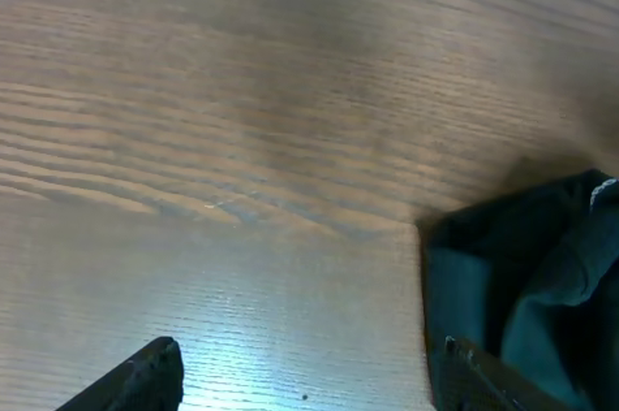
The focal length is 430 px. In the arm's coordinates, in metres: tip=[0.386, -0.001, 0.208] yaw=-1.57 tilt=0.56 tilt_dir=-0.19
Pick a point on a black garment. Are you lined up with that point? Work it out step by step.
Black garment: at (562, 281)
Spot straight below the gripper: (274, 281)
Offset right in the image ≈ 0.172 m
Offset up in the image ≈ 0.005 m
Image right, in the arm's axes = (cos(yaw), sin(yaw)) = (cos(-1.57), sin(-1.57)) = (0.001, -1.000)
Image up, in the arm's axes = (-sin(yaw), cos(yaw)) = (1.000, 0.001)
Move = offset right × image right + offset up × image up = 0.172 × (0.001, -1.000) + 0.005 × (1.000, 0.001) = (0.005, -0.172) m
Goal = tip + move = (0.386, -0.001) + (0.005, -0.172) = (0.391, -0.173) m
Distance to move = √(0.005² + (-0.172)²) = 0.172 m
Lined up (within 0.02 m)? 0.172 ≥ 0.02, so no
